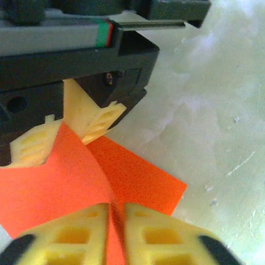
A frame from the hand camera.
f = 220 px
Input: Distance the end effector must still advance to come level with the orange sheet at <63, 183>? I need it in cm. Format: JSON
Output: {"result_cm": 3.7}
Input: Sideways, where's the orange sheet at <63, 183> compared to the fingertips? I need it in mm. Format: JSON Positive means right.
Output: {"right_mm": -34}
